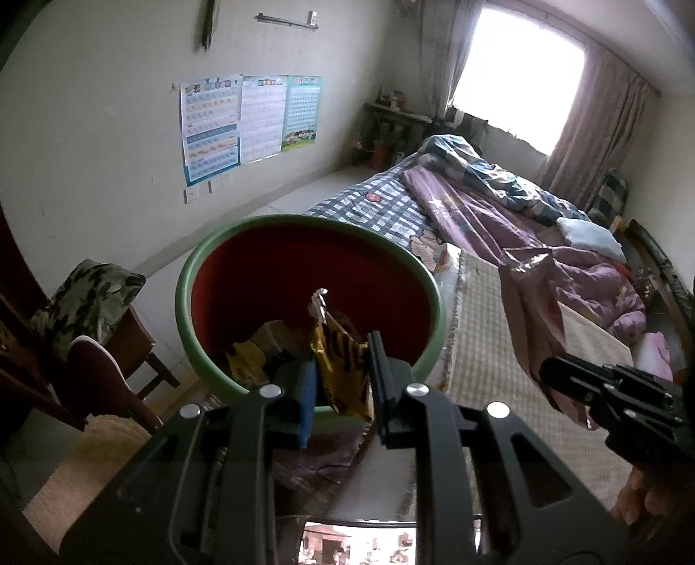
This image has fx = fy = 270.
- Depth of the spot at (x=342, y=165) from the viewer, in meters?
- Around 2.581 m.
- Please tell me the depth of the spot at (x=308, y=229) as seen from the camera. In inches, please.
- Its depth is about 12.5 in.
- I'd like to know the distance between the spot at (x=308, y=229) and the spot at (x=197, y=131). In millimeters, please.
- I'd say 1233 mm.
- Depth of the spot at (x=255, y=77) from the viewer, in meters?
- I'd estimate 1.158 m.
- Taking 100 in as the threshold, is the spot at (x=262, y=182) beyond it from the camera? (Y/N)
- N
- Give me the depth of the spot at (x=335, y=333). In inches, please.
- About 4.2 in from the camera.
